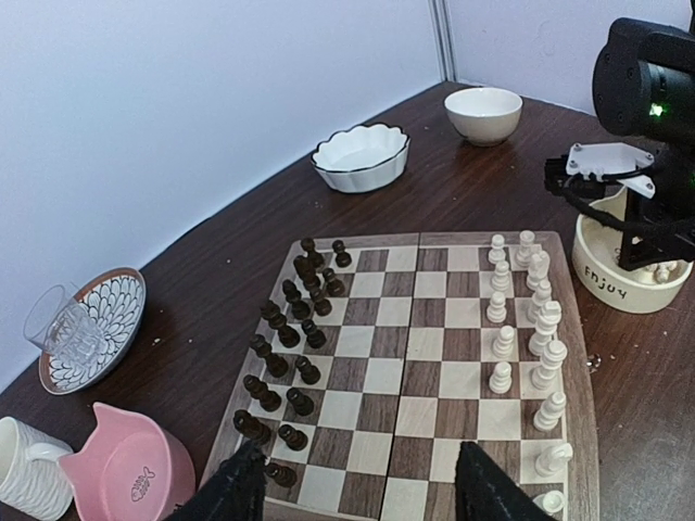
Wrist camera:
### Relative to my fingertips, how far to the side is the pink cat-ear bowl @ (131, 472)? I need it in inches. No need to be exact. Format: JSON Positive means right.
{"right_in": -8}

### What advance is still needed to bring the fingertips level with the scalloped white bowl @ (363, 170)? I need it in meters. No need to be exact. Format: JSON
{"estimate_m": 0.40}

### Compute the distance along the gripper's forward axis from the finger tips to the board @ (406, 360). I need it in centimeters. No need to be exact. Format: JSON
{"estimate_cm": 16}

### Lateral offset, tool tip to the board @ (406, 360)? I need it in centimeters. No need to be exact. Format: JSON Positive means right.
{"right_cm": 4}

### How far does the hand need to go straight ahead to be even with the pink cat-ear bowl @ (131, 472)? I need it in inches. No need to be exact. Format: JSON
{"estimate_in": 4}

